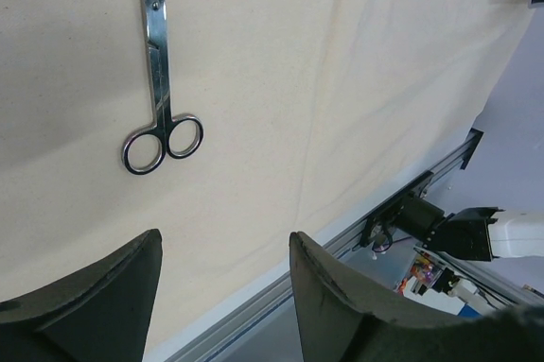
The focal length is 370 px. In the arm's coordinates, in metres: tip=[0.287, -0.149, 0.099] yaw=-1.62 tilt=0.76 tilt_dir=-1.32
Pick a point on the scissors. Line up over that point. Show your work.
Scissors: at (164, 124)
Where the gripper would land: (126, 153)
Error right in the image ≈ 0.025 m
Error up in the image ≈ 0.009 m
Image right, in the arm's axes = (cos(yaw), sin(yaw)) = (cos(-1.62), sin(-1.62)) = (-0.049, -0.999)
Image up, in the arm's axes = (-sin(yaw), cos(yaw)) = (0.999, -0.049)
Move = error right · image right + error up · image up = 0.025 · (-0.049, -0.999) + 0.009 · (0.999, -0.049) = (0.008, -0.025) m
Target = tip + move = (0.287, -0.149) + (0.008, -0.025) = (0.295, -0.174) m
Length of the move = √(0.008² + (-0.025)²) = 0.026 m
Lined up already (within 0.02 m)? 0.026 ≥ 0.02, so no
